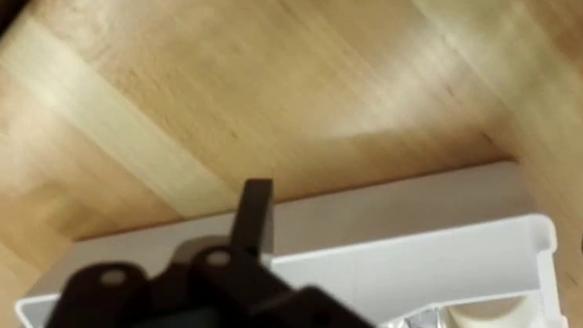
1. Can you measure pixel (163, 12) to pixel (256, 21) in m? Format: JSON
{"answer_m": 0.034}
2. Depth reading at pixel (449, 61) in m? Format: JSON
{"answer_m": 0.201}
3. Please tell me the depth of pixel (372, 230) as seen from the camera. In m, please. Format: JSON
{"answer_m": 0.203}
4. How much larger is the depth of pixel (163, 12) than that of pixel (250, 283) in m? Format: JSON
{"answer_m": 0.101}
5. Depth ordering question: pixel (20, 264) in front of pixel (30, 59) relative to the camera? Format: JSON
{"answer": false}
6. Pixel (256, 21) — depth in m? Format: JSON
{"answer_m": 0.204}
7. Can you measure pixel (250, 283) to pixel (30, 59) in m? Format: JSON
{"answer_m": 0.164}
